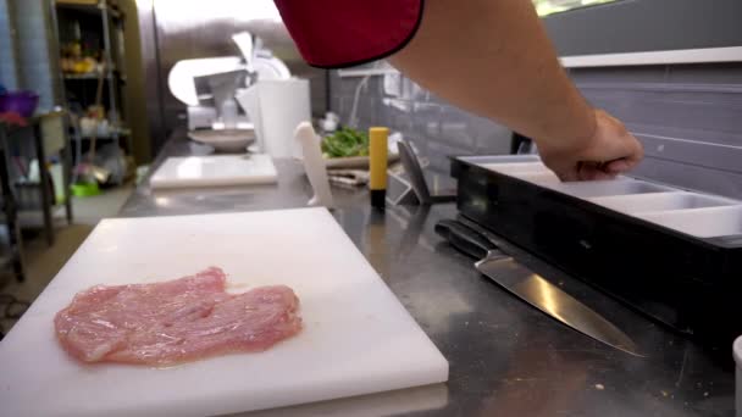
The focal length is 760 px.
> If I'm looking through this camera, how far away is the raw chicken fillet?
About 30.5 in.
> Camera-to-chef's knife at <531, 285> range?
About 33.0 in.
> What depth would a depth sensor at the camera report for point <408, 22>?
About 26.4 in.
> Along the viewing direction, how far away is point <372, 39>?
About 27.1 in.
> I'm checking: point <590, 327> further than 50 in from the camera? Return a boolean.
False
